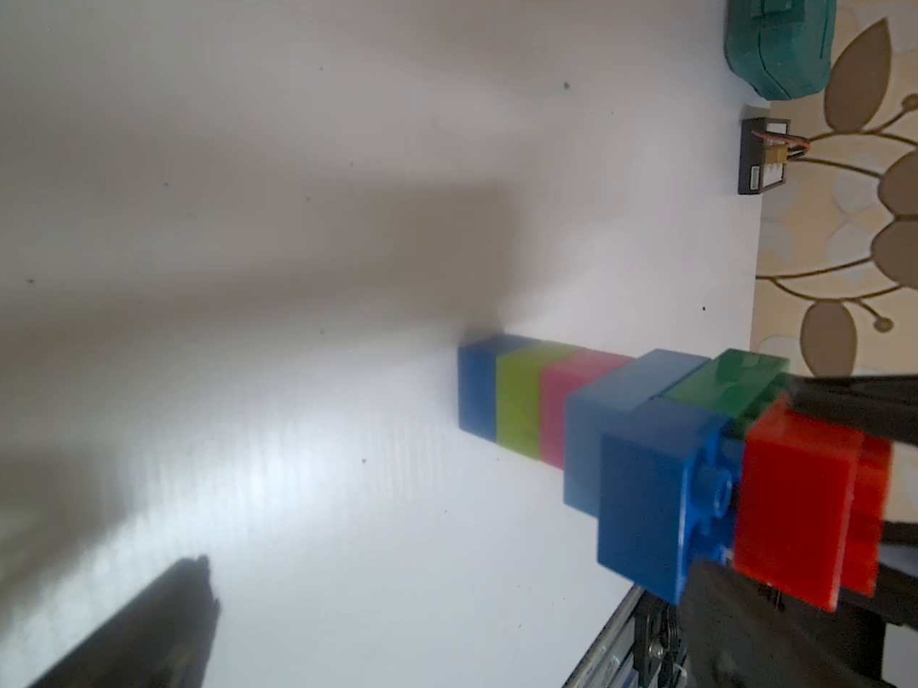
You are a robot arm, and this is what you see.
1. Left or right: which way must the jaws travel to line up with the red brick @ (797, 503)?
right
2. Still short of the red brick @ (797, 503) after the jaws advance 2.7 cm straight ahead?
no
